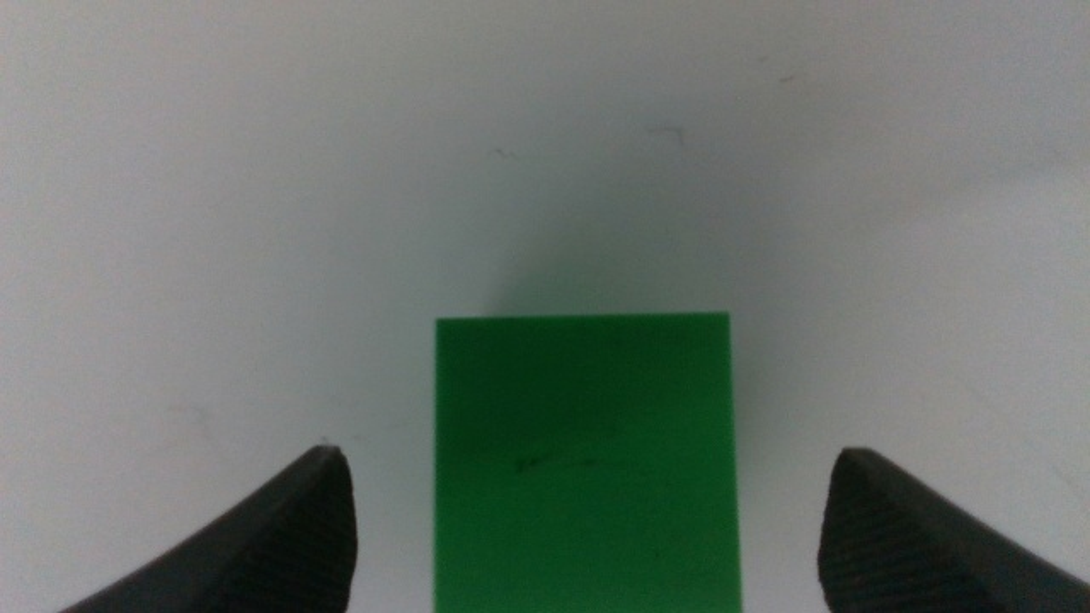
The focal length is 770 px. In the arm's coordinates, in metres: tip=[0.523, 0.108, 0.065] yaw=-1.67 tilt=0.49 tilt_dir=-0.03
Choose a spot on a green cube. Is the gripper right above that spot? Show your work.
Green cube: at (586, 460)
Where the gripper would land: (587, 501)
Offset right in the picture ≈ -0.001 m
Offset up in the picture ≈ 0.007 m
Picture right, in the arm's axes = (cos(yaw), sin(yaw)) = (cos(-1.67), sin(-1.67)) = (-0.099, -0.995)
Picture up, in the arm's axes = (-sin(yaw), cos(yaw)) = (0.995, -0.099)
Move = offset right * picture right + offset up * picture up = -0.001 * (-0.099, -0.995) + 0.007 * (0.995, -0.099) = (0.007, 0.000) m
Target = tip + move = (0.523, 0.108) + (0.007, 0.000) = (0.530, 0.108) m
Length of the move = sqrt(0.007^2 + 0.000^2) = 0.007 m
Lined up (within 0.02 m)? 0.007 < 0.02, so yes
